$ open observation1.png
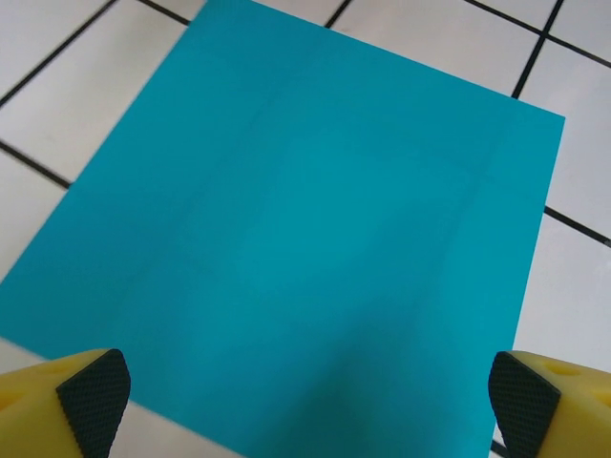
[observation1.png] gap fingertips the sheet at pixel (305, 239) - 6.9 centimeters
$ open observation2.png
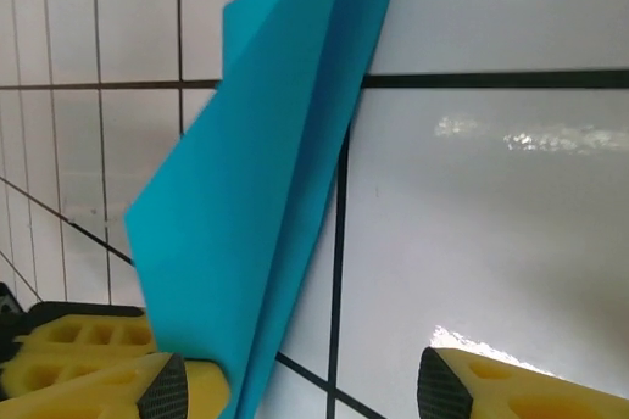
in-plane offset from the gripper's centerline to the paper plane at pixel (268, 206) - left by 0.9 centimeters, up by 1.2 centimeters
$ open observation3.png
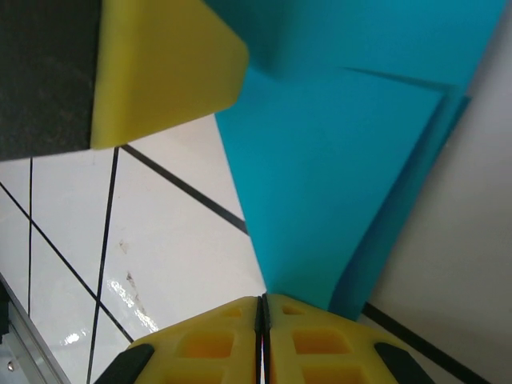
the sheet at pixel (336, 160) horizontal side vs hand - right
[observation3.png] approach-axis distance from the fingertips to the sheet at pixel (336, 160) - 1.1 centimeters
